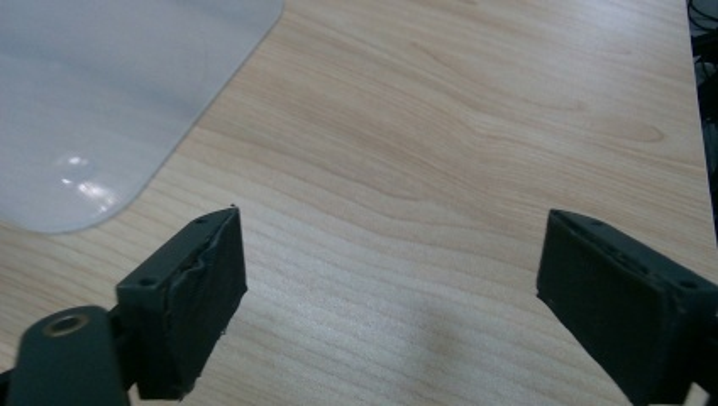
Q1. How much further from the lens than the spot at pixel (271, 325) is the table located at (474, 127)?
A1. 2.1 inches

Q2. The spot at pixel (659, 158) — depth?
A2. 7.1 inches

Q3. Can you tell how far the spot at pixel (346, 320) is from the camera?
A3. 5.0 inches

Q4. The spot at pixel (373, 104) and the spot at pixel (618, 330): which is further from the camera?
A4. The spot at pixel (373, 104)

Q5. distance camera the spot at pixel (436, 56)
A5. 7.9 inches

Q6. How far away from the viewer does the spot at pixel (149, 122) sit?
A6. 6.2 inches

